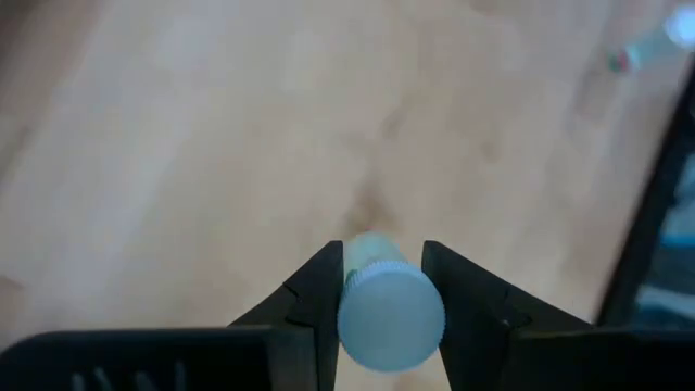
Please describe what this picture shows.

A black gripper is positioned around a small container with a round, pale, ridged cap above a light wooden surface, with another small object and part of a dark-edged object at the right.

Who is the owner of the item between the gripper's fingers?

The owner of the item cannot be determined from the photo.

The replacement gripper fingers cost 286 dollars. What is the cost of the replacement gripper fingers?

The replacement gripper fingers cost 286 dollars.

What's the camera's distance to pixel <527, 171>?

roughly 30.2 centimetres

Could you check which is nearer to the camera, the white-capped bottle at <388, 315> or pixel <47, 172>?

the white-capped bottle at <388, 315>

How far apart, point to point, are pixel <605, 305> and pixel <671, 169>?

roughly 13.7 centimetres

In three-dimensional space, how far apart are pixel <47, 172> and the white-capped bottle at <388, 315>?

roughly 29.8 centimetres

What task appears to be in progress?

Picking up or placing an object.

